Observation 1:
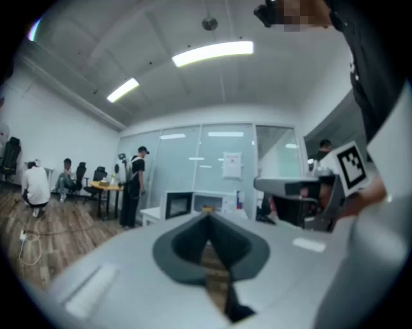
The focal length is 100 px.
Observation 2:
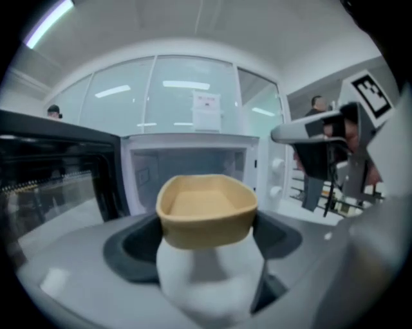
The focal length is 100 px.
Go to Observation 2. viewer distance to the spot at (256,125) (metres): 1.3
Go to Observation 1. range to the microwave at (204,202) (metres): 1.0
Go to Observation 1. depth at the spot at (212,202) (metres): 1.0
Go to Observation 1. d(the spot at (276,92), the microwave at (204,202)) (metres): 2.9
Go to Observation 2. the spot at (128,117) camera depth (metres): 0.8
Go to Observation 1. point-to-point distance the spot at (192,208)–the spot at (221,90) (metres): 2.7
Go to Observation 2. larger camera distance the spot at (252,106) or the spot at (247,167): spot at (252,106)
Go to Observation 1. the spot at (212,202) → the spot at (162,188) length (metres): 1.3
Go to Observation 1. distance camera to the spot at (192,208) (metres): 0.9
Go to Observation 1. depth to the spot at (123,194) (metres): 1.6
